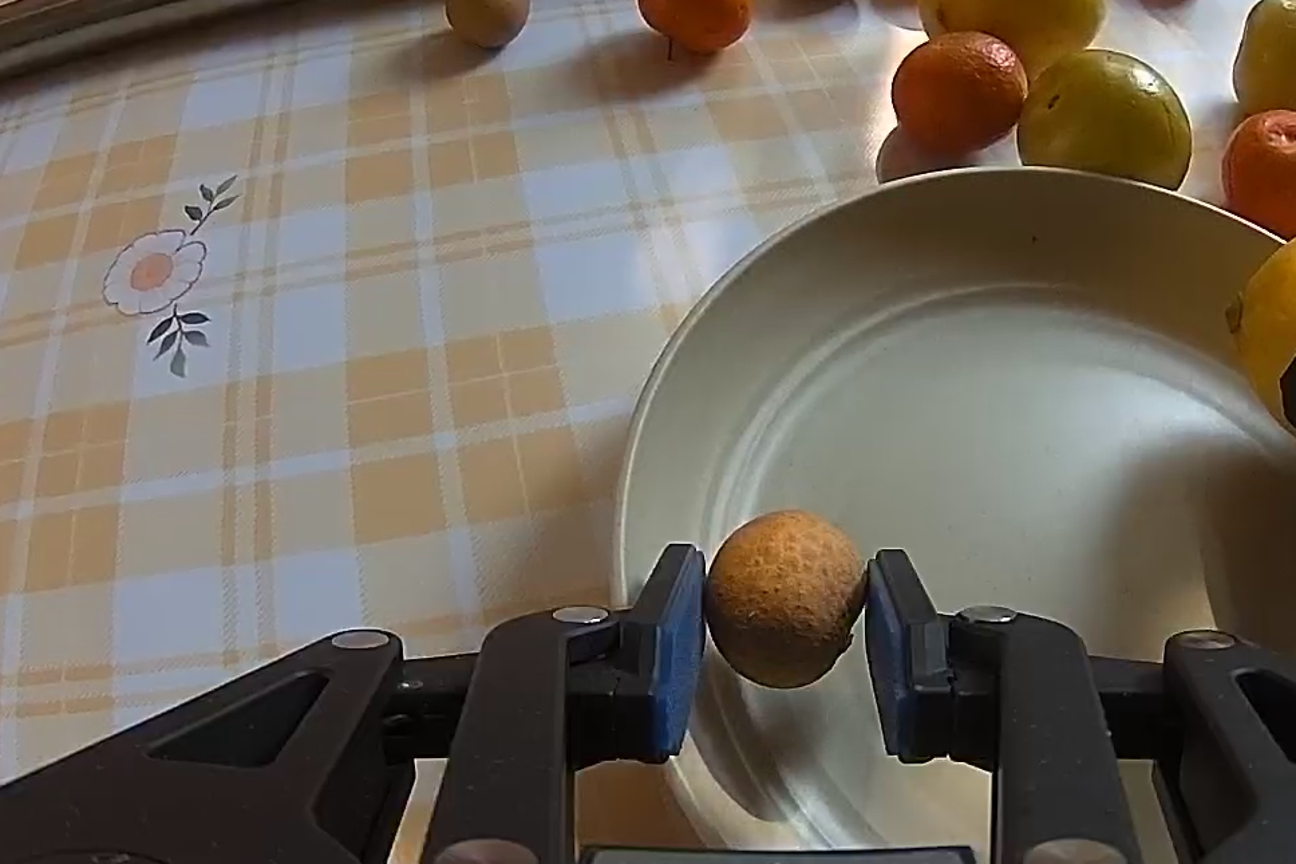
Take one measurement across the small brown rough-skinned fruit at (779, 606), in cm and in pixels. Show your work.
Physical size: about 2.7 cm
Endpoints: (753, 682), (812, 514)
Size in pixels = sqrt((812 - 753)^2 + (682 - 514)^2) = 178 px
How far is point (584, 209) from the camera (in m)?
0.26
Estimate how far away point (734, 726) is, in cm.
16.3
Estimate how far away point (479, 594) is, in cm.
18.5
